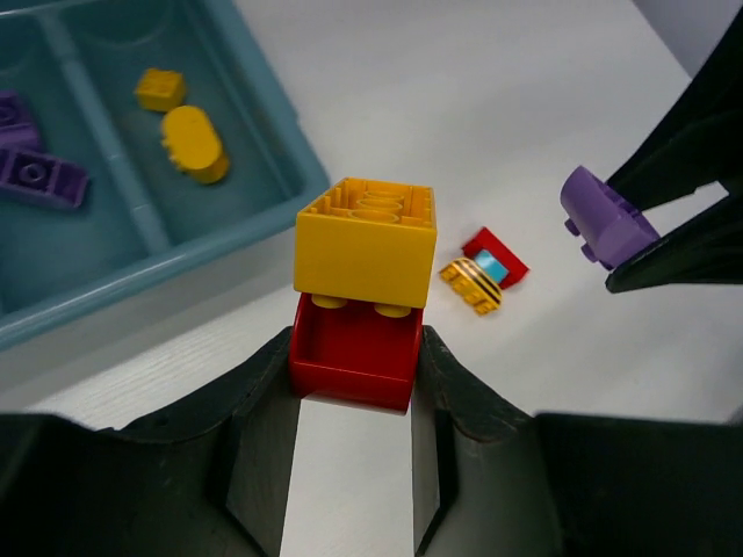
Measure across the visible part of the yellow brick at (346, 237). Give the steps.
Actual span ≈ 3.1 cm
Endpoints: (296, 232), (433, 248)
Span in the image = √((433 - 296)² + (248 - 232)²) = 138 px
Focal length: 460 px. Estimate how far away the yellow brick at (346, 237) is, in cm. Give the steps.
Depth = focal length · actual span / span in the image = 460 · 3.1 / 138 = 10.3 cm
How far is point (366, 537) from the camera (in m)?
0.373
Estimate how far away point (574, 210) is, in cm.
19.2
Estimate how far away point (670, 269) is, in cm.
19.5
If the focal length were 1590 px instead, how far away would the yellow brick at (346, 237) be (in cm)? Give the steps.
Depth = focal length · actual span / span in the image = 1590 · 3.1 / 138 = 35.7 cm
